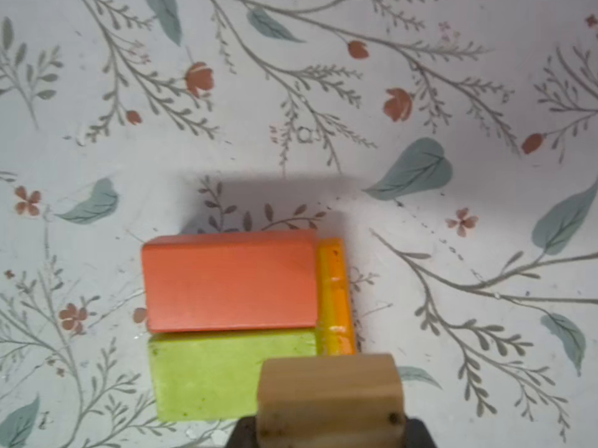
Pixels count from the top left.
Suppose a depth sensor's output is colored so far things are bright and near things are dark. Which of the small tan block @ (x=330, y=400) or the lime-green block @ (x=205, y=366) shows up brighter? the lime-green block
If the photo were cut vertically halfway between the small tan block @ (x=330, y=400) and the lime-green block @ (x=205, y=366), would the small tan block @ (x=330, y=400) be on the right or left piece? right
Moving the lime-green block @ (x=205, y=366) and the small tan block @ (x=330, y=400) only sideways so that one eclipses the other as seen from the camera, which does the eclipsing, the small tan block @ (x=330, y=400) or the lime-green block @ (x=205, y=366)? the small tan block
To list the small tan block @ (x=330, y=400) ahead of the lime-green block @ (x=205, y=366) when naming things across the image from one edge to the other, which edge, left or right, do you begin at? right
